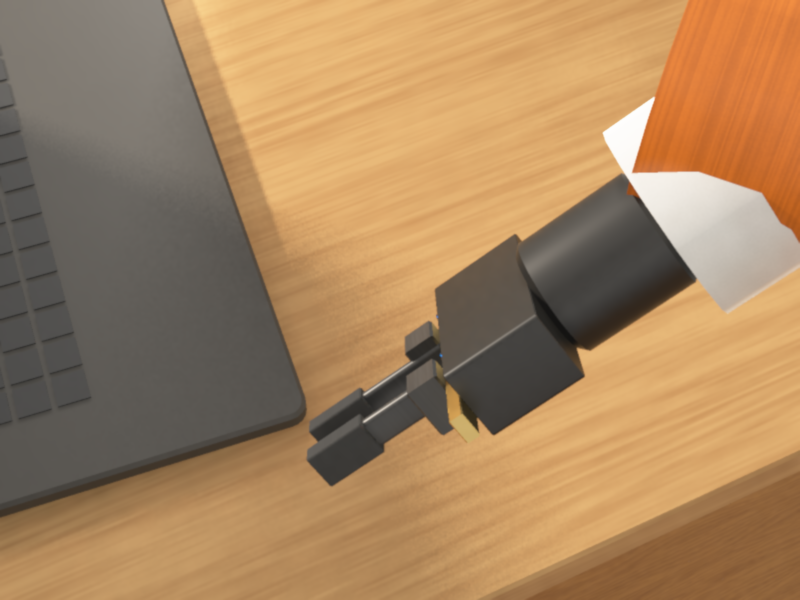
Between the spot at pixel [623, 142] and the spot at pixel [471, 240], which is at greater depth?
The spot at pixel [471, 240] is the farther one.

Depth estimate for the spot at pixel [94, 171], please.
Depth: 719 mm.

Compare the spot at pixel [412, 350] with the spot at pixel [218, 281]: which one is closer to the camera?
The spot at pixel [412, 350] is closer to the camera.

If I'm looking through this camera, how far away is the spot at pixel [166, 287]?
I'd say 682 mm.

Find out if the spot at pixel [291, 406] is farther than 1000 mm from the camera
no

